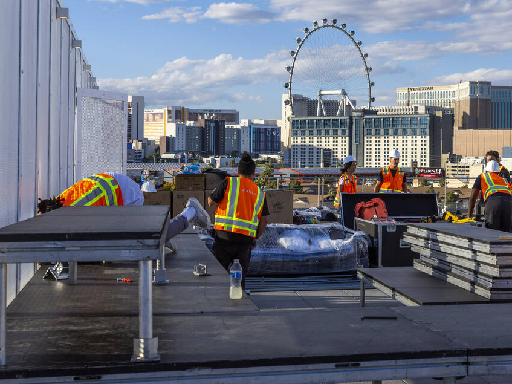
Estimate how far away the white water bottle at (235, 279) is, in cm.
444.5
